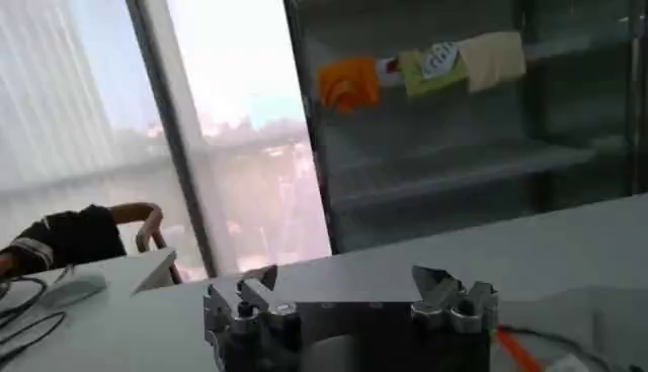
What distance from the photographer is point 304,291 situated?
48.3 cm

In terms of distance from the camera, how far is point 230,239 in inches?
70.33

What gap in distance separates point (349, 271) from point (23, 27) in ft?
6.492

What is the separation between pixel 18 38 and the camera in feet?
5.126

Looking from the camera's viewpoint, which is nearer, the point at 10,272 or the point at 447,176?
the point at 447,176

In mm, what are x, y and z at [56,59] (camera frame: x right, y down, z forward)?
(-1290, -630, 1590)

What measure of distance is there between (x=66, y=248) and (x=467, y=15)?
1.947 m

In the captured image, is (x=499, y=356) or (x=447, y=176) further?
(x=447, y=176)

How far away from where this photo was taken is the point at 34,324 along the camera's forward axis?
541mm

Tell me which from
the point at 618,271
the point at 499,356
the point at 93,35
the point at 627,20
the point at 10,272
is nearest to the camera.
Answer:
the point at 499,356

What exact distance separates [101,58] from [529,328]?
1.955 m

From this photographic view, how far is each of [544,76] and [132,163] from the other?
1.931 meters

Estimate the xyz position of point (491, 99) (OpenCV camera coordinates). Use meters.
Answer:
(0.711, -0.388, 1.420)

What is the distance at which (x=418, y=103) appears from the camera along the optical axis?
1.415 meters

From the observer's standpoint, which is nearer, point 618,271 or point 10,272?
point 618,271

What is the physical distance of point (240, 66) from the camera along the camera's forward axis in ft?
5.115

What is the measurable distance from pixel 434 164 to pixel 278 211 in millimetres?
822

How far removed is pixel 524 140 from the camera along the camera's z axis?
4.593 feet

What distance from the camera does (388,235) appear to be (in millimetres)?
1520

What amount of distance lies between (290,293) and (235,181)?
1.297 m

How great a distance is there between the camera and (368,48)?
1.382 meters

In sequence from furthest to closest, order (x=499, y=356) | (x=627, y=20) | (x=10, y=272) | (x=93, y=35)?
(x=93, y=35), (x=10, y=272), (x=627, y=20), (x=499, y=356)

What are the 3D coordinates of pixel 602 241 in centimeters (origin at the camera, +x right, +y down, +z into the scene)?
(38.7, 7.1, 46.1)
